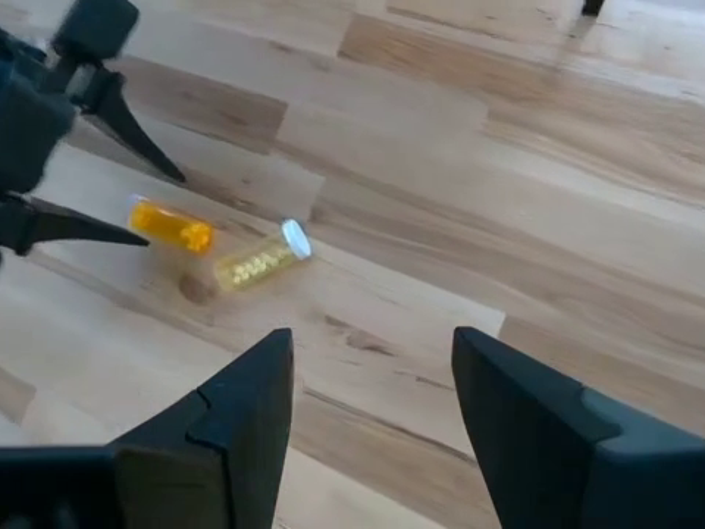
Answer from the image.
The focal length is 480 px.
**what's the real distance the spot at (485, 63) to the spot at (671, 52)
Options: 247 mm | 115 mm**
115 mm

**Estimate the camera's range to the spot at (636, 346).
Options: 457 mm | 175 mm | 283 mm**
283 mm

**How far off is the spot at (566, 503) from the spot at (636, 346)?
Options: 258 mm | 118 mm | 381 mm | 174 mm**
258 mm

**Report the depth value at the spot at (458, 254).
Options: 309 mm | 576 mm | 166 mm**
309 mm

**What depth would a depth sensor at the camera report for the spot at (661, 393)?
Options: 155 mm | 276 mm**
276 mm

**Which of the two, the spot at (400, 363) or the spot at (566, 503), is further from the camera?
Options: the spot at (400, 363) | the spot at (566, 503)**
the spot at (400, 363)

